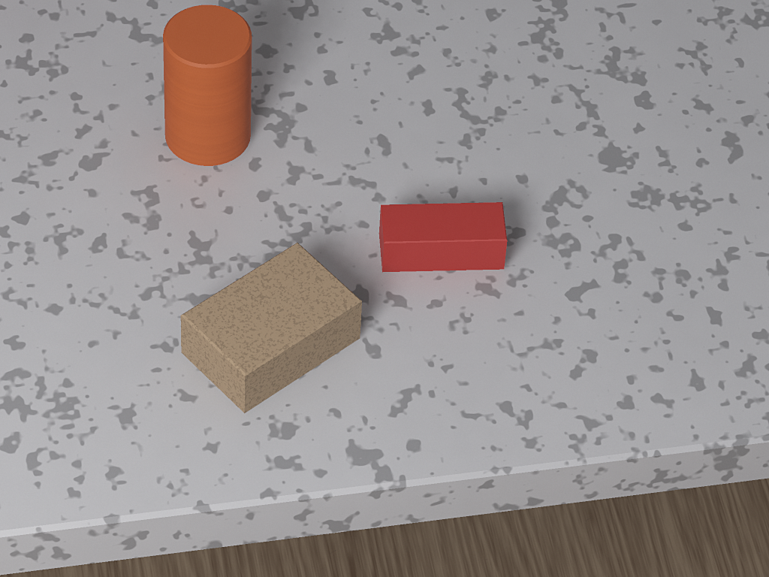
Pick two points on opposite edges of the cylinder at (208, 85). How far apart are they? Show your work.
Real size ≈ 3.8 cm
Edge pixels: (164, 85), (251, 85)
Size in pixels = 251 - 164 = 87 px
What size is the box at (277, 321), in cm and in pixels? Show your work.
Real size ≈ 6.9 cm
Edge pixels: (201, 371), (339, 281)
Size in pixels = sqrt((339 - 201)^2 + (371 - 281)^2) = 165 px
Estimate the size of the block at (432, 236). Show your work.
Real size ≈ 5.5 cm
Edge pixels: (379, 238), (506, 235)
Size in pixels = sqrt((506 - 379)^2 + (238 - 235)^2) = 127 px
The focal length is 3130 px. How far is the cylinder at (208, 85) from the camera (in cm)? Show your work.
Depth = focal length * real size / size in pixels = 3130 * 3.8 / 87 = 136.7 cm
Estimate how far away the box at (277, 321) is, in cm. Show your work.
Depth = focal length * real size / size in pixels = 3130 * 6.9 / 165 = 130.9 cm
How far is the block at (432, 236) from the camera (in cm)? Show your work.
Depth = focal length * real size / size in pixels = 3130 * 5.5 / 127 = 135.6 cm
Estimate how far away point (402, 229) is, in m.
1.348
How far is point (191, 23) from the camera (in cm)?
136.1
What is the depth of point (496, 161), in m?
1.403
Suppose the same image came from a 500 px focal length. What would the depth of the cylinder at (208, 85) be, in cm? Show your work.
Depth = focal length * real size / size in pixels = 500 * 3.8 / 87 = 21.8 cm
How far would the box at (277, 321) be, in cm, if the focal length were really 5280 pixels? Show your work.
Depth = focal length * real size / size in pixels = 5280 * 6.9 / 165 = 220.8 cm
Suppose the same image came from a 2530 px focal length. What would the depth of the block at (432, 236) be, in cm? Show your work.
Depth = focal length * real size / size in pixels = 2530 * 5.5 / 127 = 109.6 cm
